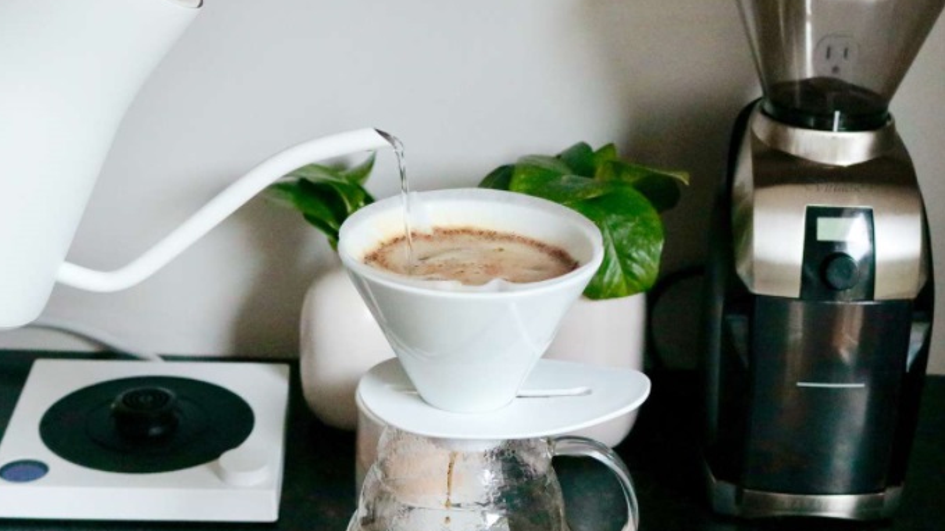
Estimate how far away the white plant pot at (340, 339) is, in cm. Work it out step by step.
Edge pixels: (343, 269), (343, 430)
True span ≈ 14.0 cm
Apparent span = 430 − 269 = 161 px
Focal length ≈ 1360 px
Depth = focal length × true span / apparent span = 1360 × 14.0 / 161 = 118.3 cm
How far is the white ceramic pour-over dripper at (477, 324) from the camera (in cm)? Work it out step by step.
Edge pixels: (337, 252), (604, 252)
True span ≈ 15.7 cm
Apparent span = 604 − 337 = 267 px
Depth = focal length × true span / apparent span = 1360 × 15.7 / 267 = 80.0 cm
